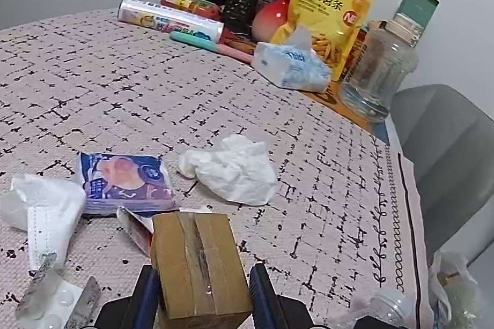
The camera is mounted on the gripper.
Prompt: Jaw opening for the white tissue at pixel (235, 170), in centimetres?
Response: That'd be about 5.7 centimetres.

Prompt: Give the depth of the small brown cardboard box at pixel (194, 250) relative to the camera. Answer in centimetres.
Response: Close to 12.3 centimetres.

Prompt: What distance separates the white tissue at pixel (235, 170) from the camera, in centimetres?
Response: Approximately 26.4 centimetres.

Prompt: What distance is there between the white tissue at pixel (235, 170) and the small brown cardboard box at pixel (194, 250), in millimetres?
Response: I get 150 millimetres.

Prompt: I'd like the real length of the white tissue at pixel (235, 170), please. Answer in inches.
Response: That's around 3.2 inches.

